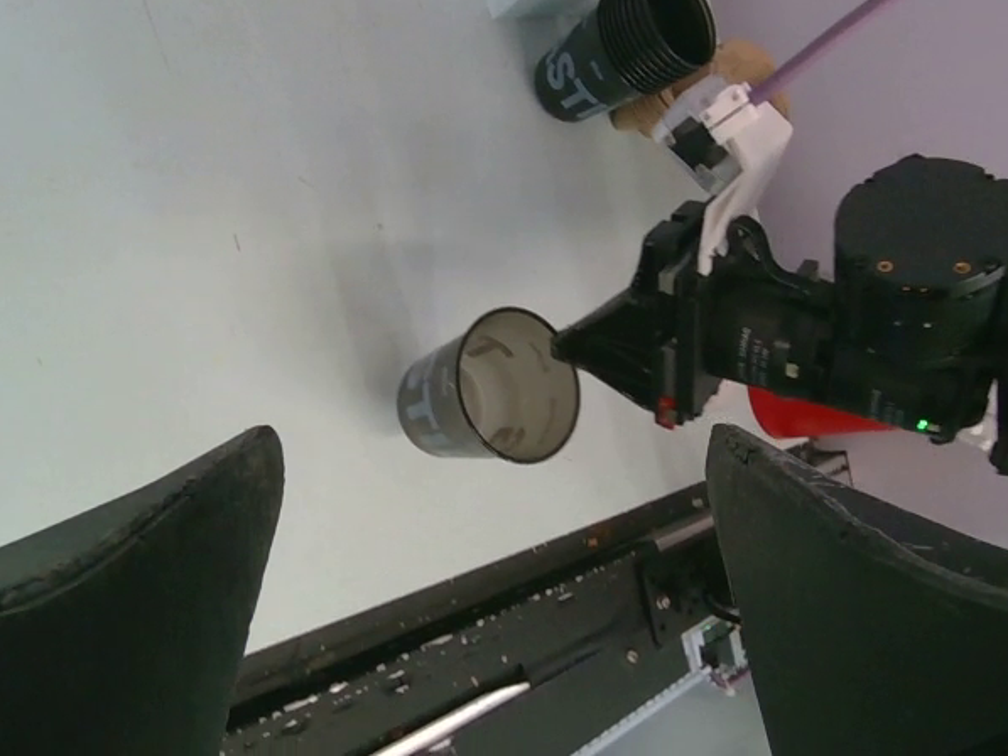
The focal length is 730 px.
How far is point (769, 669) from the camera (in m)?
0.115
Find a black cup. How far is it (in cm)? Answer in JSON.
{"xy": [637, 46], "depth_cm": 54.0}
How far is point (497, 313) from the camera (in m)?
0.406
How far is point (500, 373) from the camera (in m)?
0.448
